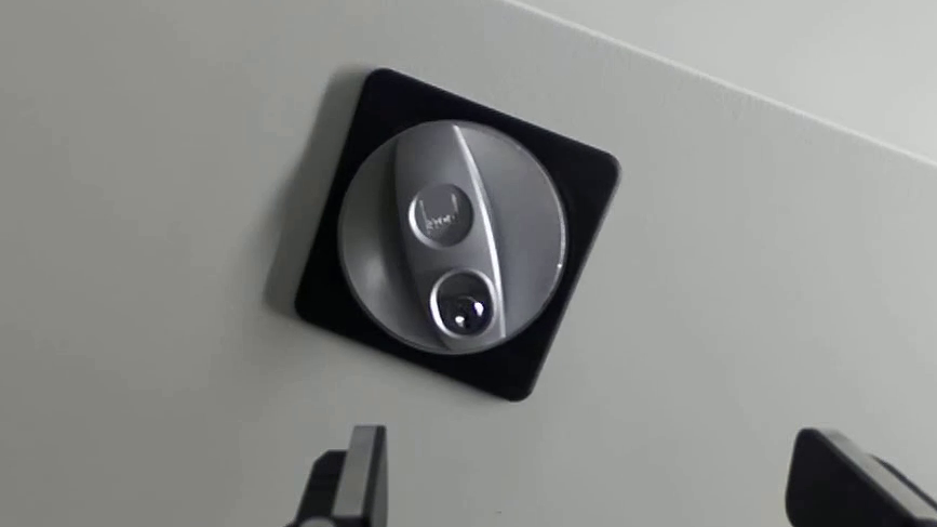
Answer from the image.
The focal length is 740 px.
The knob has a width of 83 millimetres.
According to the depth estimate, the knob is 258 millimetres from the camera.
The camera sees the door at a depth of 283 millimetres.
